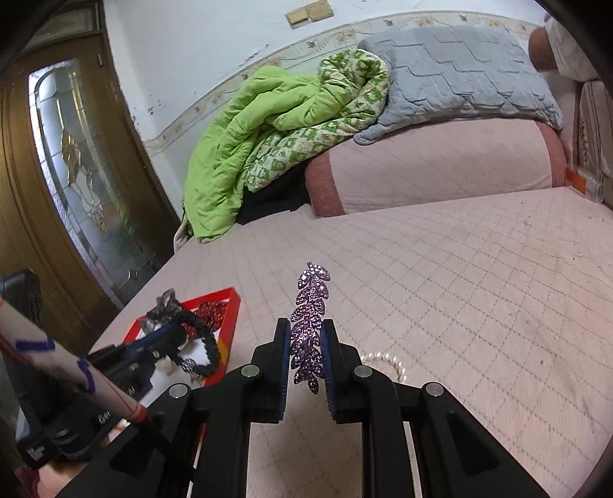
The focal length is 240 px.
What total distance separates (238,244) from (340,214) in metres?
0.290

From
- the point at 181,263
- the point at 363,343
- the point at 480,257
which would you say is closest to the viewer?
the point at 363,343

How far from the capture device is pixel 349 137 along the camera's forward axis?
55.0 centimetres

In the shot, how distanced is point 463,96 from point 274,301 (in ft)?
2.104

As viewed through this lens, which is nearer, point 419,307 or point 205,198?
point 419,307

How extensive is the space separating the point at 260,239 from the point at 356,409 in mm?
566

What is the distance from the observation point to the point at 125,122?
827 mm

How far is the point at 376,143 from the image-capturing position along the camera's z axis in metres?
0.513

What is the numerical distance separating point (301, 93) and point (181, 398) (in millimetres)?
746

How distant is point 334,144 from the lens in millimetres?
567

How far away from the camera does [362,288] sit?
1.081 ft

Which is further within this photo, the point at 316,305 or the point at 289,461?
the point at 289,461

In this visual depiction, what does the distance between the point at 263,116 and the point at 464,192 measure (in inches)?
23.47

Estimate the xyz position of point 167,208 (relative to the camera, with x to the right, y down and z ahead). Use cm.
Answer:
(-74.7, -31.2, 112.4)

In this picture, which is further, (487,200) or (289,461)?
(487,200)

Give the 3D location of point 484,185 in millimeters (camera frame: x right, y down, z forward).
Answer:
(446, -194, 422)

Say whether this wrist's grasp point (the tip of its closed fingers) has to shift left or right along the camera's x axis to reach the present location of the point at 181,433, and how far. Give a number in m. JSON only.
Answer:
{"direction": "left", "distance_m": 0.038}

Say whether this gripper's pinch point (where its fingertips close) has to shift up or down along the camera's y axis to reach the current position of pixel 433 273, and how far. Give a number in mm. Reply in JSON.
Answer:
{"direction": "up", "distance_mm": 23}

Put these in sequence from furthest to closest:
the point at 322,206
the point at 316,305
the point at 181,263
the point at 181,263 > the point at 322,206 > the point at 316,305

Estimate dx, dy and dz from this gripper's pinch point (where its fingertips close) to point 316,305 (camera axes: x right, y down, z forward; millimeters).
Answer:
(7, -14, 1)

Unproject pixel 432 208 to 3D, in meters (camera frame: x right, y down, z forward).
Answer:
(0.287, -0.123, 0.453)

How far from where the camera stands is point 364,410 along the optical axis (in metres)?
0.064

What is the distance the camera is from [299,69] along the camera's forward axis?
0.642 metres

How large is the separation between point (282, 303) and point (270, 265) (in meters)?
0.136

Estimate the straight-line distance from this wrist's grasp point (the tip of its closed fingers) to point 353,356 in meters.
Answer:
0.045

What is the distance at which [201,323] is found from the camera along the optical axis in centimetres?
17.5

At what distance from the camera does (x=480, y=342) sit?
0.608ft
